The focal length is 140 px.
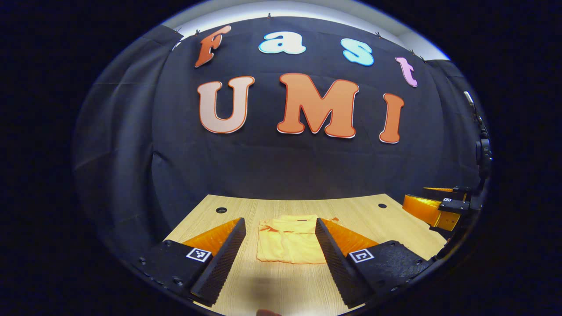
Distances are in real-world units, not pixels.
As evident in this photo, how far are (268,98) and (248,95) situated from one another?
87mm

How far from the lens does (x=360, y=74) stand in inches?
17.48

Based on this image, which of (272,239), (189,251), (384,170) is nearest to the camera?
(189,251)

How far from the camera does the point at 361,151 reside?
1.915 feet

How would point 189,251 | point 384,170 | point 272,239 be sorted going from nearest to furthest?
1. point 189,251
2. point 272,239
3. point 384,170

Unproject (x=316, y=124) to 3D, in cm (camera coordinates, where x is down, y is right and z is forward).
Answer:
(-16.7, 14.6, 53.6)

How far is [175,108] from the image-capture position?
511 millimetres

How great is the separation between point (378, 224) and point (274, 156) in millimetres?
606

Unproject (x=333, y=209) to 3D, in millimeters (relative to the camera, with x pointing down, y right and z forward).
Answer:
(273, 261, 621)

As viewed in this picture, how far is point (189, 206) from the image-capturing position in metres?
0.656

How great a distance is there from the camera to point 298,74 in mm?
465

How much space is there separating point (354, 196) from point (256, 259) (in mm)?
603

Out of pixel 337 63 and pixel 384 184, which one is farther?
pixel 384 184

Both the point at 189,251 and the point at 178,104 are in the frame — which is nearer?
the point at 189,251

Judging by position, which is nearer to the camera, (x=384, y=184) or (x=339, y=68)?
(x=339, y=68)

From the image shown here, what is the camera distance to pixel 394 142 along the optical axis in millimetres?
536

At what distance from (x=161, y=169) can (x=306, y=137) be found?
2.440 feet

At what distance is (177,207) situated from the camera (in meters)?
0.582

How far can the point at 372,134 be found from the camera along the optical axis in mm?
542

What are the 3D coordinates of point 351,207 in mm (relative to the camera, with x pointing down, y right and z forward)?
(275, 363, 622)

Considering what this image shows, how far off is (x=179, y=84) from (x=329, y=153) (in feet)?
2.827

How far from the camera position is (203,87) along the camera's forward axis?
49.2 cm

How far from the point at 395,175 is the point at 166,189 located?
127.7cm
